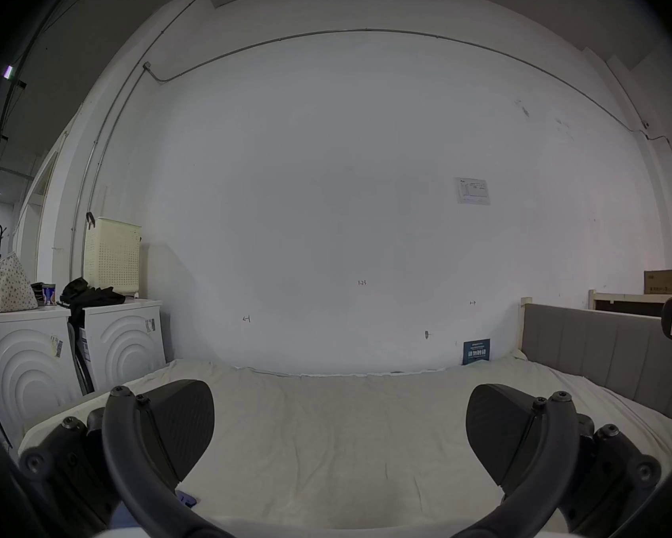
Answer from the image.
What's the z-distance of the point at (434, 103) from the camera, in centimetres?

116.1

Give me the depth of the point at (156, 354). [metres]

1.039

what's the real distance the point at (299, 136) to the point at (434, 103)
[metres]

0.938

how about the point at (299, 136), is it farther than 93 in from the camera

No.

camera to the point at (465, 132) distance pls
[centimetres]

113.4

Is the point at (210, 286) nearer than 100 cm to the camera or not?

No.

